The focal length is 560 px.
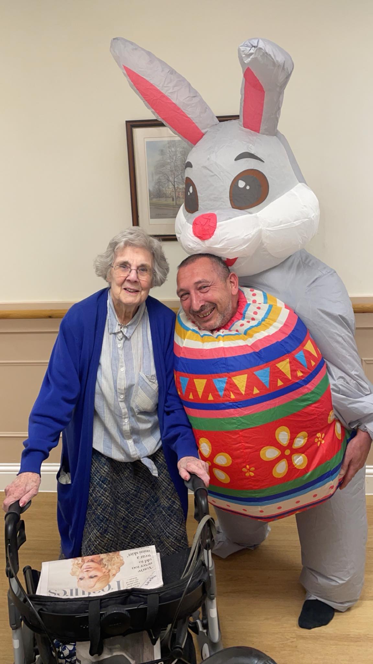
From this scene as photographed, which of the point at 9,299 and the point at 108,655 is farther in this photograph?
the point at 9,299

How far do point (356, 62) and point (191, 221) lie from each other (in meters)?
1.16

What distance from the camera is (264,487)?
5.50ft

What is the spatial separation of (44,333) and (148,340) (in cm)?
106

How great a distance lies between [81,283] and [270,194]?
122 centimetres

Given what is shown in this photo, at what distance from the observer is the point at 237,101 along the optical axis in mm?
2395

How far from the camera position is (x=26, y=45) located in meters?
2.46

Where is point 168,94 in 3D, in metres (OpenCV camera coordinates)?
(-0.06, -0.77, 1.81)

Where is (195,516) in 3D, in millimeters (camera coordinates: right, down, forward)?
(24, 485, 1466)

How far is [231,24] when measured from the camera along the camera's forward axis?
7.64 ft

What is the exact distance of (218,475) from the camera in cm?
171

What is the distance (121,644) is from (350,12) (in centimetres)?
241

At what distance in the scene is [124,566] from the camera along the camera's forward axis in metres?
1.45

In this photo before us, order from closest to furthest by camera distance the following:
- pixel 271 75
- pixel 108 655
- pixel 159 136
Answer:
pixel 108 655, pixel 271 75, pixel 159 136

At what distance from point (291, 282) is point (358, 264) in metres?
0.80

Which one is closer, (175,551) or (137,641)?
(137,641)

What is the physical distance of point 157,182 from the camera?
8.15 ft

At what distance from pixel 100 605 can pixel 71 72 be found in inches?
84.7

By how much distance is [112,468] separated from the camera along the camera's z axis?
1.86 meters

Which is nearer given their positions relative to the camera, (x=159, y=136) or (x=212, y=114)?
(x=212, y=114)

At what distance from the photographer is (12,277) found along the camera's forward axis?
2701mm

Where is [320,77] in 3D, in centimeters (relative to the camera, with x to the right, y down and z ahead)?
(56, -107, 234)

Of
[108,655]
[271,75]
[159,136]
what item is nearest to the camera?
[108,655]
